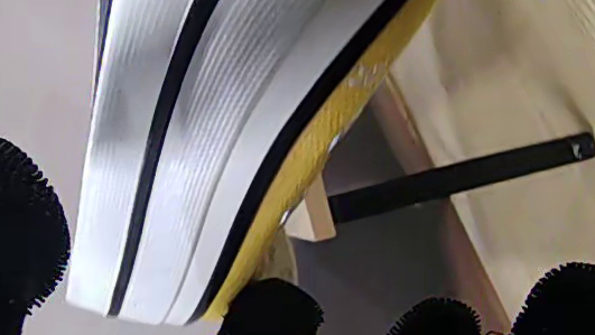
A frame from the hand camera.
Say the depth of the point at [516, 210].
a) 35.6 in
b) 17.3 in
Answer: b)
Which is the closer of the two, the point at [70, 171] or the point at [594, 68]?
a) the point at [594, 68]
b) the point at [70, 171]
Answer: a)
Distance from the point at [594, 68] to the point at [536, 29]?
a) 0.6 in
b) 2.2 in
c) 1.1 in
Answer: b)
Of the point at [536, 29] and the point at [17, 94], which is a longer way from the camera?
a) the point at [17, 94]
b) the point at [536, 29]
Answer: a)
What distance is the point at [427, 258] from the camera at?
a) 20.6 in
b) 9.2 in
c) 13.8 in
Answer: a)
